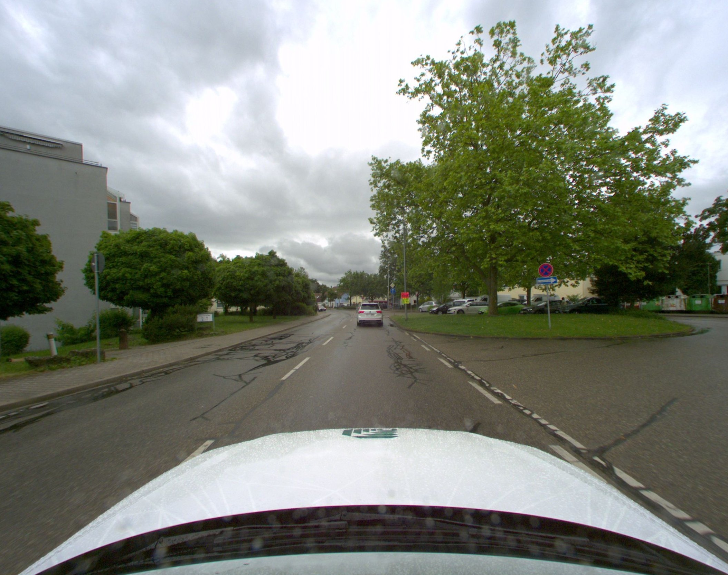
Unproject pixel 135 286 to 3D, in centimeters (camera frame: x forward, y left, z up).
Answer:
(1693, 1147, 3)

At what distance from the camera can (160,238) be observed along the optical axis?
17843 mm

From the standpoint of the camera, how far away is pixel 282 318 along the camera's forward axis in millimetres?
35494

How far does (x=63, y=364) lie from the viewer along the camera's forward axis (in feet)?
28.7

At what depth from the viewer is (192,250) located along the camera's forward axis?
18.9 meters

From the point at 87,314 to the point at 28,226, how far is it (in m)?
15.1

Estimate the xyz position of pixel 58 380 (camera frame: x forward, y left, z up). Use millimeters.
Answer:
(7549, 6934, -2097)

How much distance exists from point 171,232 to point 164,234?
1.26m

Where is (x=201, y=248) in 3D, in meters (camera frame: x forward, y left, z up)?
(19.58, 9.40, 2.20)

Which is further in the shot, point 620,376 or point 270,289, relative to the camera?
point 270,289

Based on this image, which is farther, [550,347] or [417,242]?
[417,242]

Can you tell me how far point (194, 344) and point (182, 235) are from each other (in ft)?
26.5

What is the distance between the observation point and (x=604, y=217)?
743 inches

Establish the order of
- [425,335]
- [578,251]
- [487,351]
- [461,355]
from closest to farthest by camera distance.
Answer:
[461,355]
[487,351]
[425,335]
[578,251]

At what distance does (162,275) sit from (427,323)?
15019mm

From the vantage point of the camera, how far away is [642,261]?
18665 millimetres

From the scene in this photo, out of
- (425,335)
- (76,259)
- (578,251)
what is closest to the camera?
(425,335)

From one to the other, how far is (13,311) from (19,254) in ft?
7.66

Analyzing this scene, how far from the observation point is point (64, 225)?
2165 cm

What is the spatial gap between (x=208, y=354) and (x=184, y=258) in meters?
8.95

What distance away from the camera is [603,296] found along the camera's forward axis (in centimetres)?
2158

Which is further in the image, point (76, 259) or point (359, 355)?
point (76, 259)

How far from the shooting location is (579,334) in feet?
45.0
